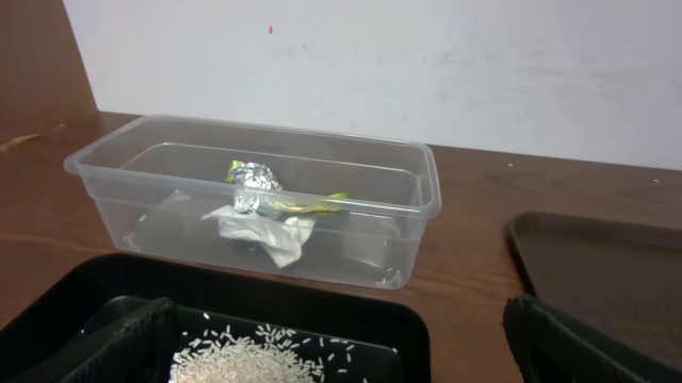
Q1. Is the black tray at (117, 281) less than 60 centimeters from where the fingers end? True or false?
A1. True.

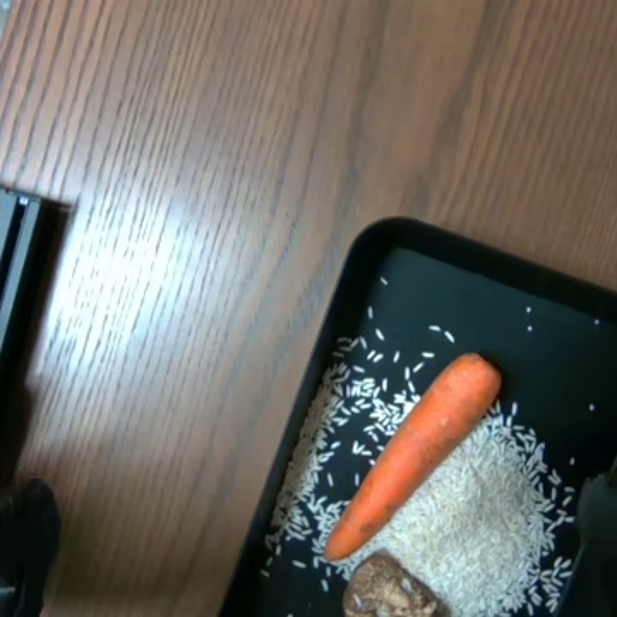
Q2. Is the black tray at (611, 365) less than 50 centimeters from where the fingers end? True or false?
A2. True.

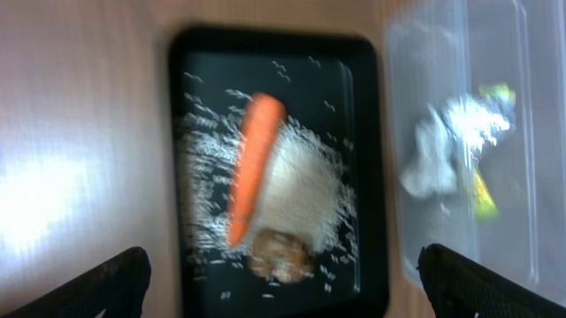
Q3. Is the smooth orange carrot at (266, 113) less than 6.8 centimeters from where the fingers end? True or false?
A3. False.

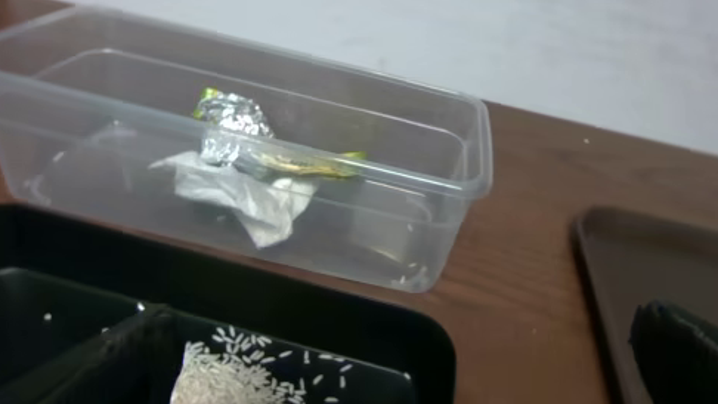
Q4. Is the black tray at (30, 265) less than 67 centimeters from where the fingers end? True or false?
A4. True.

